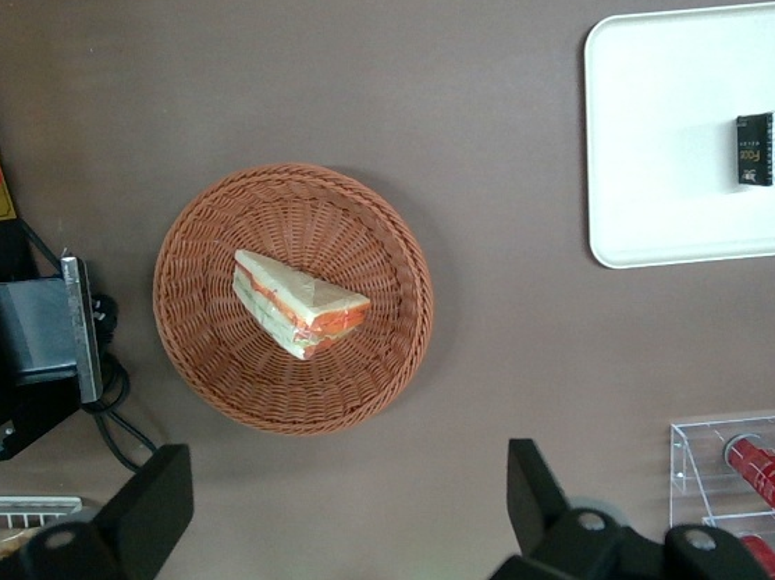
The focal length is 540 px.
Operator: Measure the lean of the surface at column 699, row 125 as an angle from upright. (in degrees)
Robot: About 90°
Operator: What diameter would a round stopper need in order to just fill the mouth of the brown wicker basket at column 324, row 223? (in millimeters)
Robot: About 275 mm
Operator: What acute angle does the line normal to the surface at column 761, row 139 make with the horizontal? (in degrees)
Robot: About 5°
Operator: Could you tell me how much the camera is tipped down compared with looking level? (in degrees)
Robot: About 75°
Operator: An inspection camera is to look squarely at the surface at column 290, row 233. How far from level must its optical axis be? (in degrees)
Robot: About 88°
